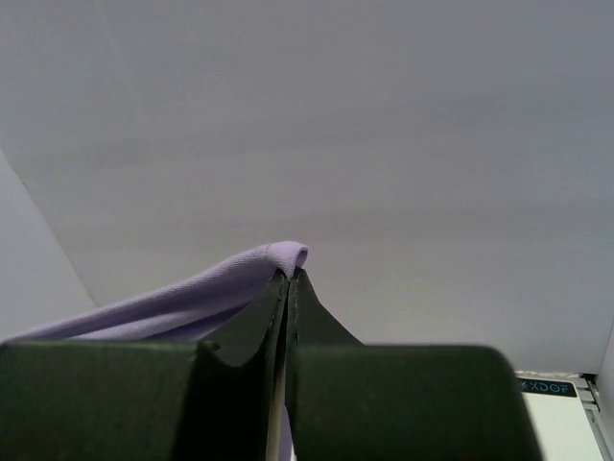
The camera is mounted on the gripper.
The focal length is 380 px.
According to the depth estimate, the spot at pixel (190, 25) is 58.5 centimeters from the camera.
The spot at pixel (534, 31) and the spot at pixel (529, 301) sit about 45.0 centimeters from each other.
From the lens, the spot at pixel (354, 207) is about 67.7 centimeters away.
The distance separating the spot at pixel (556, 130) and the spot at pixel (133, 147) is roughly 72.4 centimeters.
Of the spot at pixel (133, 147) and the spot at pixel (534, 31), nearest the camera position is the spot at pixel (534, 31).
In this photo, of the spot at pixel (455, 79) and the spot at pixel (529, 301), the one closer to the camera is the spot at pixel (455, 79).
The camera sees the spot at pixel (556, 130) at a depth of 53.2 centimeters.
